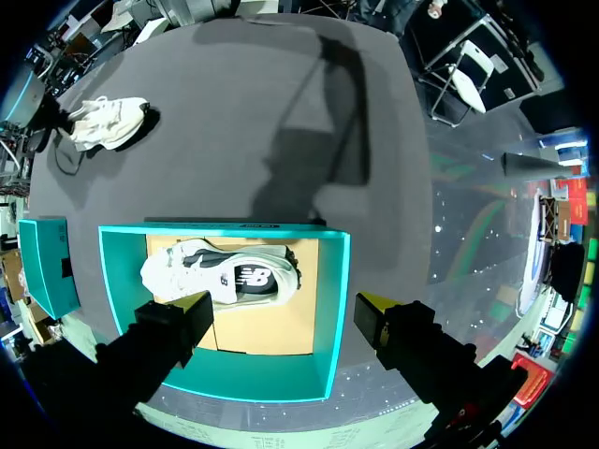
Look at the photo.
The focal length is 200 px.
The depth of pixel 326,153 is 36.0 cm.
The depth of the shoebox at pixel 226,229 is 21.9 cm.
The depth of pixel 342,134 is 36.0 cm.
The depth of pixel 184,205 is 34.3 cm.
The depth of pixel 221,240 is 34.5 cm.
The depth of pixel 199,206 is 34.5 cm.
